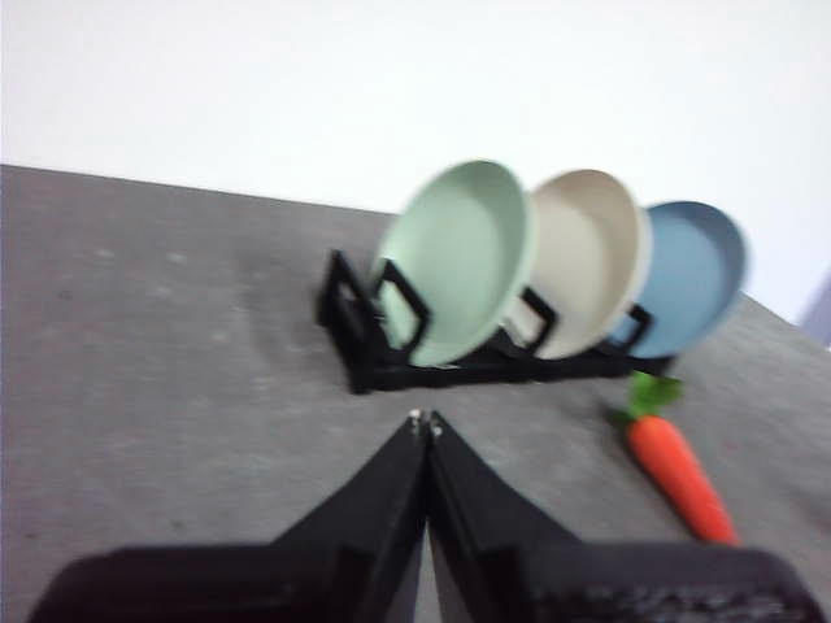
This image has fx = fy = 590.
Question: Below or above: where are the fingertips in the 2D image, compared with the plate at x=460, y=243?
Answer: Below.

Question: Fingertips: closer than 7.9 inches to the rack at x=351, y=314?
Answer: No.

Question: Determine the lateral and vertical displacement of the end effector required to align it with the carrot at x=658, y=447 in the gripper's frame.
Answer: Right by 8.1 inches; down by 8.7 inches.

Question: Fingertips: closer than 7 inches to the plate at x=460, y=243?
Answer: No.

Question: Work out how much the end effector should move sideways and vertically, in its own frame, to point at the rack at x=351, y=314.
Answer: Left by 2.6 inches; down by 4.6 inches.

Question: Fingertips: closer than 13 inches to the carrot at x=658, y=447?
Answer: No.

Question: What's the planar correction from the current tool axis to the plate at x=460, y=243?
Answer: Right by 1.3 inches; down by 2.5 inches.

